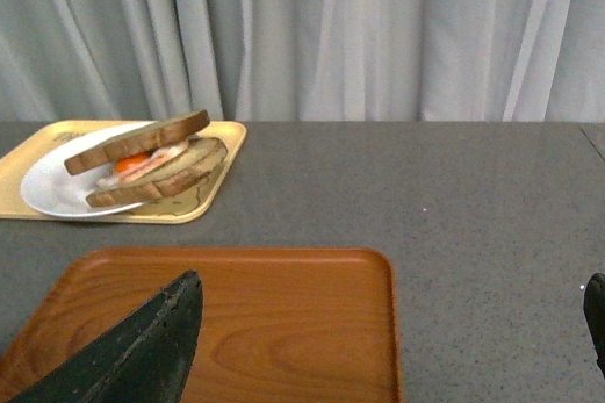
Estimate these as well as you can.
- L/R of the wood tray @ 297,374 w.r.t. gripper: Left.
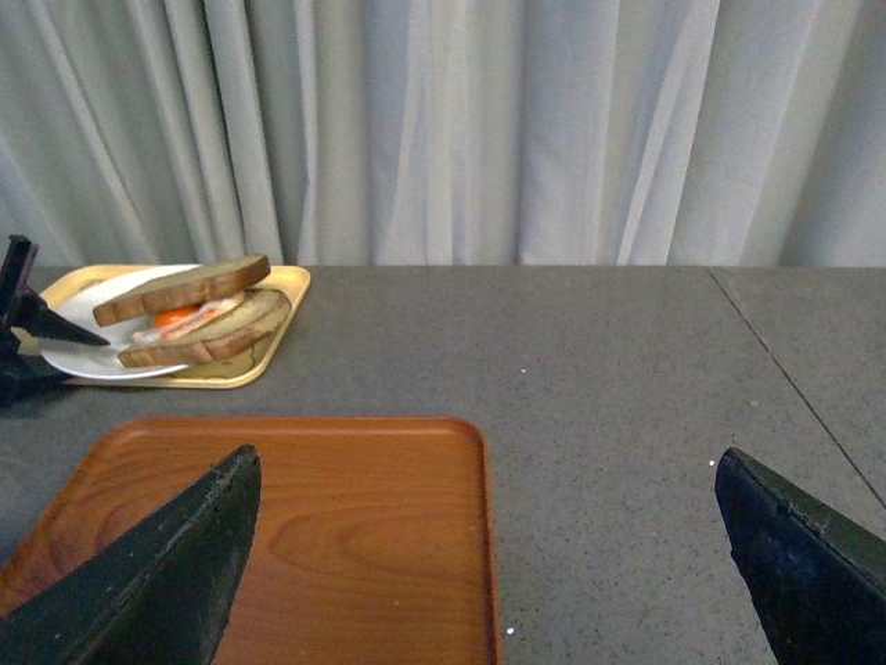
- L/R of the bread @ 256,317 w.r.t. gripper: Left.
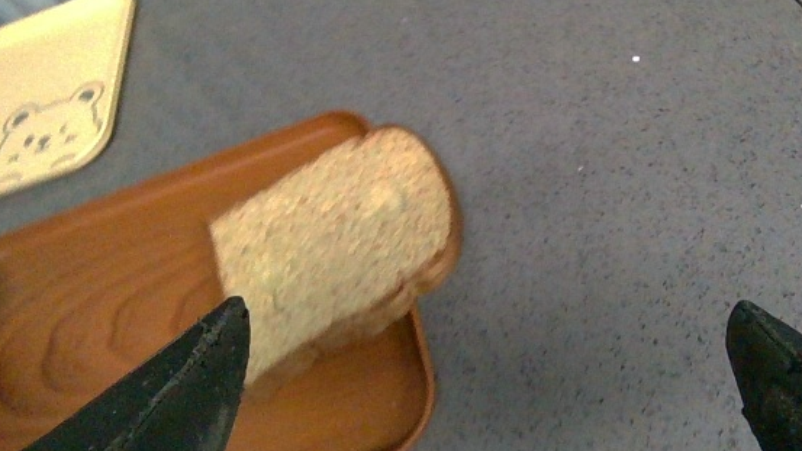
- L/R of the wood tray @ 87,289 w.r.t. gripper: Left.
